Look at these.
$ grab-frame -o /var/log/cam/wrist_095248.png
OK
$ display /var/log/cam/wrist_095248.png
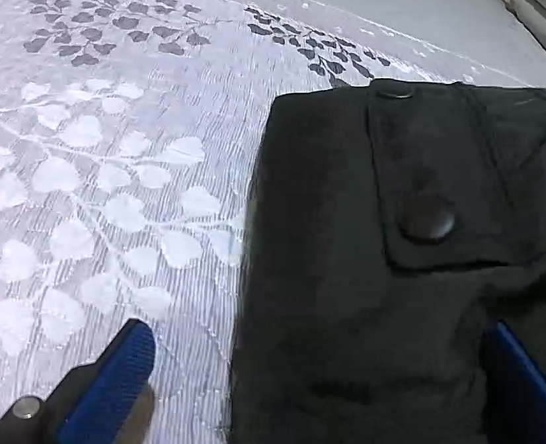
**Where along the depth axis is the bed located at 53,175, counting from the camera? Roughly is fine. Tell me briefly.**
About 195 millimeters.

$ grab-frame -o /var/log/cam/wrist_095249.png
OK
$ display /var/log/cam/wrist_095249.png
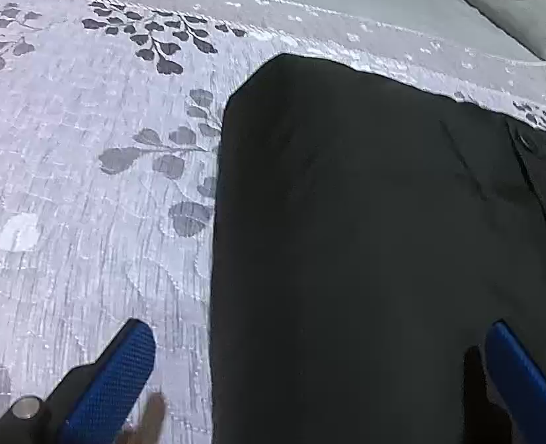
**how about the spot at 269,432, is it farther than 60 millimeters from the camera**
yes

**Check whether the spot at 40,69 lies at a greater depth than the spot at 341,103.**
yes

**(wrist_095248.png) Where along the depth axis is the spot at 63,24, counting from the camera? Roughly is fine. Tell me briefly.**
Maybe 303 millimeters.

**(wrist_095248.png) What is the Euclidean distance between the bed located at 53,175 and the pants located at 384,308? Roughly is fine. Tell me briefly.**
Estimated: 175 millimeters.

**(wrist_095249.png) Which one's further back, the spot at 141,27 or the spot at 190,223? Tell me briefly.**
The farther one is the spot at 141,27.

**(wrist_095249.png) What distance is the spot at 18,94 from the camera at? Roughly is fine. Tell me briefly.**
Roughly 251 millimeters from the viewpoint.

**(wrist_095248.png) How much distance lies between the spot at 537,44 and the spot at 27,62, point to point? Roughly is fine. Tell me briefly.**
They're about 1229 millimeters apart.

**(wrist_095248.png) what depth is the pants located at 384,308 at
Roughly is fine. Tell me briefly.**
It's 127 millimeters away.

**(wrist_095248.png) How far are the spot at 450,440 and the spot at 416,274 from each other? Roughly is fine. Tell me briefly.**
Around 57 millimeters, point to point.

